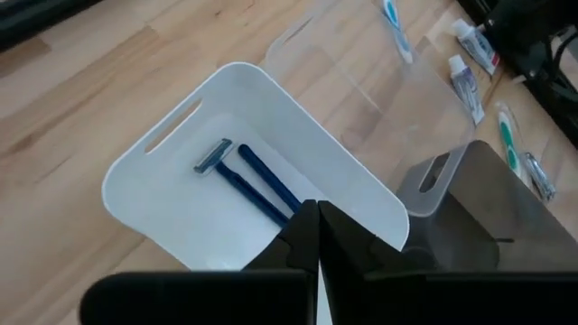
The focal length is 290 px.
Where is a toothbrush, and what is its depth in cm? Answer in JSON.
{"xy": [394, 16], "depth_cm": 39.0}
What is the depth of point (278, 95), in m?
0.224
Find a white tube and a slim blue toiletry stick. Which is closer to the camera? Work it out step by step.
White tube: at (472, 40), depth ≈ 42.9 cm
Slim blue toiletry stick: at (247, 154), depth ≈ 27.1 cm
Compare the depths: 27.1 < 42.9
Closer to the camera: slim blue toiletry stick
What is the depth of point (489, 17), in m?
0.447
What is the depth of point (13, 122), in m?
0.219
